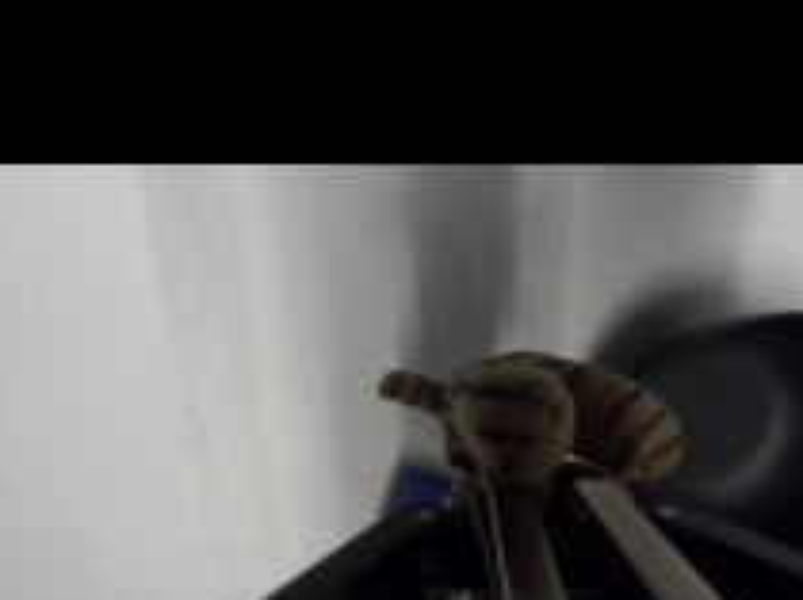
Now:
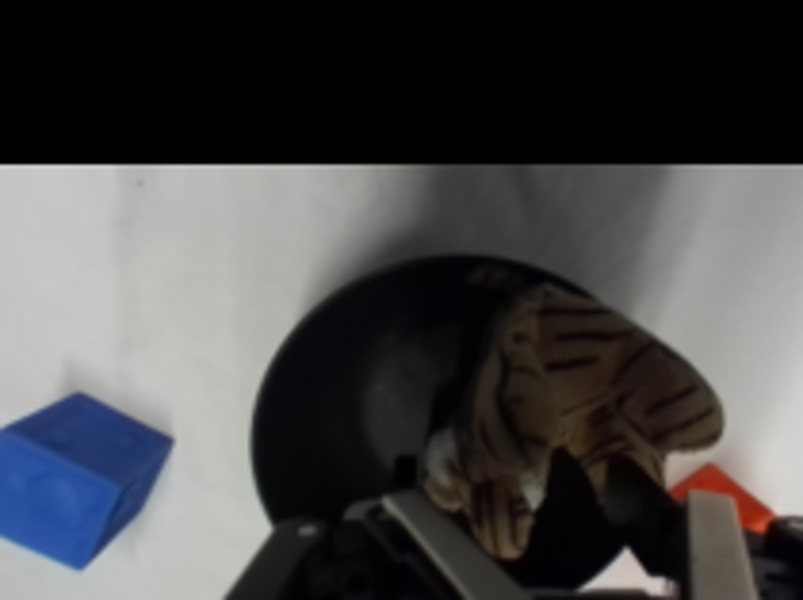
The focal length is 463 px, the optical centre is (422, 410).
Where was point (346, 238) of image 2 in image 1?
[609, 311]
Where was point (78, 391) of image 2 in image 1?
[408, 466]
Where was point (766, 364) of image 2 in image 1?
out of view
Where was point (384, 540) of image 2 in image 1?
on the gripper
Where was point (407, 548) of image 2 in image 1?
on the gripper
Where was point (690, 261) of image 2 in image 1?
out of view
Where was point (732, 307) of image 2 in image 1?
out of view
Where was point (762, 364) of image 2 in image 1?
out of view
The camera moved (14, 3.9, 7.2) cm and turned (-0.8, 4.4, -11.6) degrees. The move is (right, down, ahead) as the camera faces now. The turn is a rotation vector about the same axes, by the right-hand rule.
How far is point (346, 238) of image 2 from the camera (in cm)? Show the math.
Same point in image 1: (609, 311)
Lens distortion: small
Without the rotation = (609, 311) rotated by (0.8, -4.4, 11.6) degrees = (586, 342)
Disparity in x = 586 - 346 = 240 px
Pixels from centre = 586 - 422 = 164 px
Depth = (focal length × move right - pixels from centre × move ahead) / disparity = (463 × 14 - 164 × 7.2) / 240 = (6482 - 1180.8) / 240 = 5301.2 / 240 = 22.1 cm
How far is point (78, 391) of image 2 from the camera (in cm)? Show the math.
Same point in image 1: (408, 466)
Lens distortion: small
Without the rotation = (408, 466) rotated by (0.8, -4.4, 11.6) degrees = (362, 452)
Disparity in x = 362 - 78 = 284 px
Pixels from centre = 362 - 422 = -60 px
Depth = (focal length × move right - pixels from centre × move ahead) / disparity = (463 × 14 - (-60) × 7.2) / 284 = (6482 - (-432)) / 284 = 6914 / 284 = 24.3 cm
